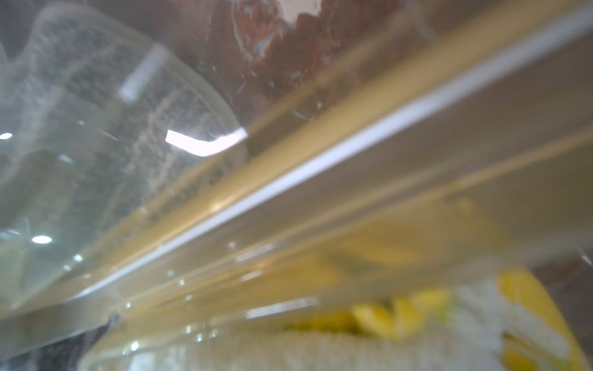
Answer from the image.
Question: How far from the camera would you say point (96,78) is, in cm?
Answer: 10.2

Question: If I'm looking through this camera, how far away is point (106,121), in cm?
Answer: 10.6

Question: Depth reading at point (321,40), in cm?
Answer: 8.2

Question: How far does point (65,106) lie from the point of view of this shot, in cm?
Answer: 10.6

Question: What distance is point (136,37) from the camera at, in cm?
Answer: 9.5

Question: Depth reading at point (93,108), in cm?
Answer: 10.6

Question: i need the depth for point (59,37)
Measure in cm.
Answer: 9.9

